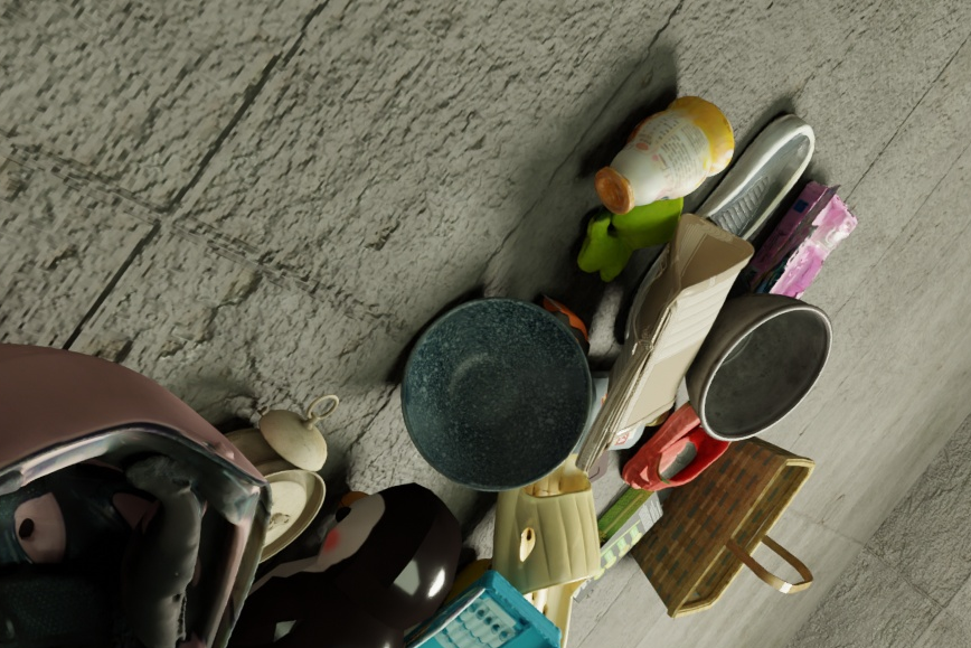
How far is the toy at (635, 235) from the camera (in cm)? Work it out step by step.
Edge pixels: (579, 269), (682, 197)
True size ≈ 9.7 cm
Size in the image = √((682 − 579)² + (269 − 197)²) = 126 px
Focal length ≈ 1030 px
Distance from the camera = focal length × true size ÷ size in the image = 1030 × 9.7 ÷ 126 = 79.3 cm
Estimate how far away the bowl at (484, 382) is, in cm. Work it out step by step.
Edge pixels: (495, 297), (495, 492)
True size ≈ 14.1 cm
Size in the image = 492 − 297 = 195 px
Distance from the camera = focal length × true size ÷ size in the image = 1030 × 14.1 ÷ 195 = 74.5 cm
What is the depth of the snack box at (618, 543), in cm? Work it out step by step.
Edge pixels: (660, 501), (578, 591)
True size ≈ 14.2 cm
Size in the image = √((660 − 578)² + (591 − 501)²) = 122 px
Distance from the camera = focal length × true size ÷ size in the image = 1030 × 14.2 ÷ 122 = 119.9 cm
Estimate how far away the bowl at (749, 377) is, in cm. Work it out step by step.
Edge pixels: (793, 298), (716, 438)
True size ≈ 14.2 cm
Size in the image = √((793 − 716)² + (438 − 298)²) = 160 px
Distance from the camera = focal length × true size ÷ size in the image = 1030 × 14.2 ÷ 160 = 91.4 cm
